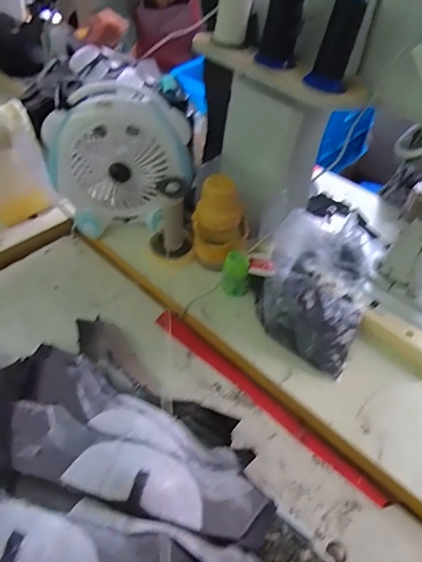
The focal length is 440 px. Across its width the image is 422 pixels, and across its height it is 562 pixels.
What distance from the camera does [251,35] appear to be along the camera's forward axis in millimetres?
690

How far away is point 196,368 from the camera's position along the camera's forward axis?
0.708 metres

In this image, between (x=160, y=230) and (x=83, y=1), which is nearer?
(x=160, y=230)

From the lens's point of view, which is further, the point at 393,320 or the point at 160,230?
the point at 160,230

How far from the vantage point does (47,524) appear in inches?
15.94

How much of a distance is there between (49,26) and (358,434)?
1.382 metres

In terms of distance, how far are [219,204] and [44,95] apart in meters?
0.613

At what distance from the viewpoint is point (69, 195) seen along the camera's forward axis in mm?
902

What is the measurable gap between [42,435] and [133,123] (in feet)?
1.708

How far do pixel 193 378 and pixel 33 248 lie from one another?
17.39 inches

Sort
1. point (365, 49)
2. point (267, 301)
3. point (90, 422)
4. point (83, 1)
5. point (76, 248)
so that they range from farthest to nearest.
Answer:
point (83, 1), point (76, 248), point (267, 301), point (365, 49), point (90, 422)

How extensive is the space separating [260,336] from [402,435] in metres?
0.249

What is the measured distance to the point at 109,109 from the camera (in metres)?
0.732

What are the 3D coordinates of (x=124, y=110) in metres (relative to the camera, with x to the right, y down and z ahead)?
(-0.144, -0.285, 0.734)

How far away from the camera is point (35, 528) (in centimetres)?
40.0

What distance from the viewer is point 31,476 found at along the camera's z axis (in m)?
0.455

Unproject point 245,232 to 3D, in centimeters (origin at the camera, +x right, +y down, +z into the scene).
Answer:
(6.3, -8.8, 79.8)

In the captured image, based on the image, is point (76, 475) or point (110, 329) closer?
point (76, 475)

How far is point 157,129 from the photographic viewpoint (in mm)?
772

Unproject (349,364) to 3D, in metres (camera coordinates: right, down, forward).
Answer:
(0.215, 0.129, 0.683)

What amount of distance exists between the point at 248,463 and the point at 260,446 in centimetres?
3.8

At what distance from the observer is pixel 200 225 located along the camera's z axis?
2.515ft

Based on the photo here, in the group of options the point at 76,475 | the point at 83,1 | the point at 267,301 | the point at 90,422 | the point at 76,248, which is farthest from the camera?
the point at 83,1
